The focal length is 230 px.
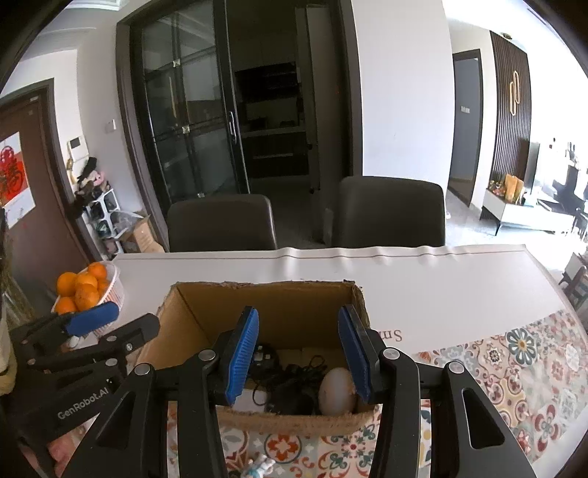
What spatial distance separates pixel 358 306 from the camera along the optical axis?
0.232 m

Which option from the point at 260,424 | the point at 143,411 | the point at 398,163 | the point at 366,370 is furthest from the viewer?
the point at 398,163

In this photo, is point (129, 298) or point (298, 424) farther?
point (129, 298)

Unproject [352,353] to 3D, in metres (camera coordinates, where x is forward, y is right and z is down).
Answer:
(0.087, 0.023, 0.042)

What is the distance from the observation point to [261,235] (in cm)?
60.7

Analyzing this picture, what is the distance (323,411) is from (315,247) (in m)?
1.591

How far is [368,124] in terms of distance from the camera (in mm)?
1063

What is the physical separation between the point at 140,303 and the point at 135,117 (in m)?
1.498

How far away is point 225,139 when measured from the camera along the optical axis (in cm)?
126.6

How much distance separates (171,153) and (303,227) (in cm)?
129.1

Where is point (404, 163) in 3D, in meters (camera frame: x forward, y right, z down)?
(1.174, 0.641, -0.535)

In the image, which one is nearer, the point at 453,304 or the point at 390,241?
the point at 453,304

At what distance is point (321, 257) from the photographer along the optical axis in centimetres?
53.9

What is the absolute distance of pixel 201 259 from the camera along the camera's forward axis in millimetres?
578

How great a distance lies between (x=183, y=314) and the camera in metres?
0.278

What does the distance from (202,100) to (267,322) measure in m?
1.449

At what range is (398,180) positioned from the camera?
0.656m

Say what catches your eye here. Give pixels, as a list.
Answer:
- patterned mat [515, 368]
- small white figurine [259, 467]
